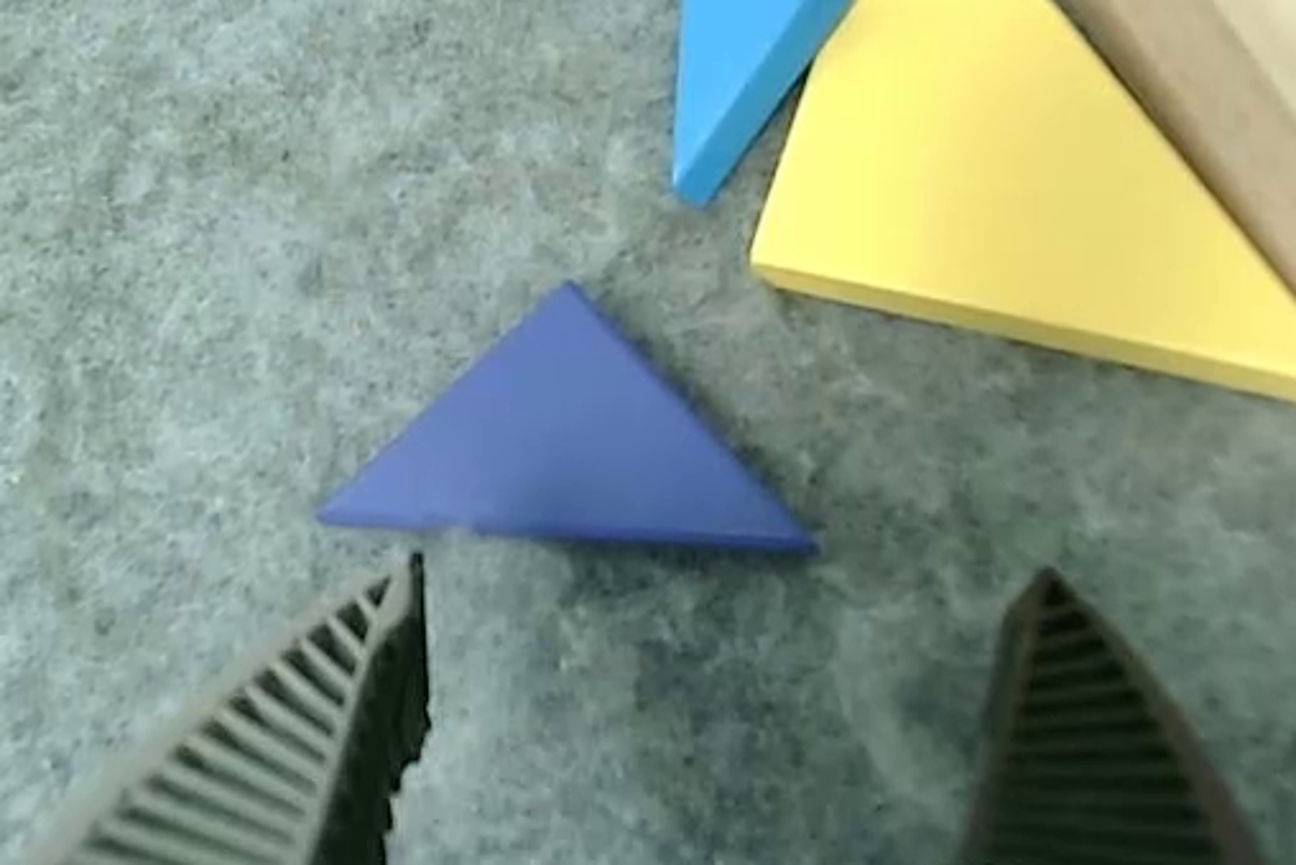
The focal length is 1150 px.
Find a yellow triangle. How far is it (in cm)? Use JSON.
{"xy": [973, 174], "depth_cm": 14.6}
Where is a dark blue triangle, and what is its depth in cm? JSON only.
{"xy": [559, 440], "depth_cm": 14.8}
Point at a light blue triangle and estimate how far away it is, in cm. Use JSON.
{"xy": [764, 1], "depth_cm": 15.7}
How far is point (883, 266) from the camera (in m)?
0.15
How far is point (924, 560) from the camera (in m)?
0.14
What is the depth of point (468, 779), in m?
0.15
